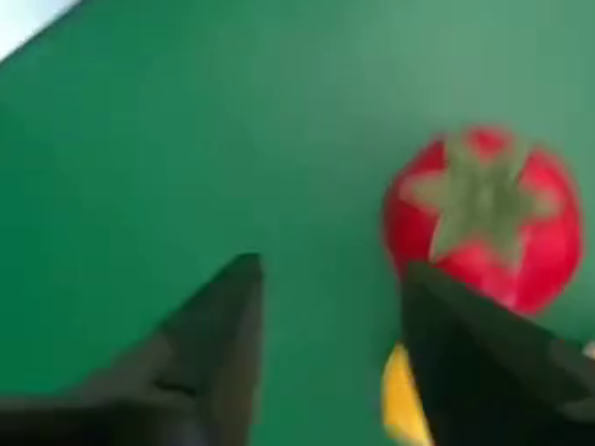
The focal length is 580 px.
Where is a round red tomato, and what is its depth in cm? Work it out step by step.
Pixel: (480, 205)
Opposite edges: (392, 182), (581, 245)
Size in the image = √((581 − 392)² + (245 − 182)²) = 199 px
Real size ≈ 6.3 cm
Depth = focal length × real size / size in the image = 580 × 6.3 / 199 = 18.4 cm
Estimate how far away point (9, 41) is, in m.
0.279
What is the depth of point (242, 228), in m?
0.265
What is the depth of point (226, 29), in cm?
26.9
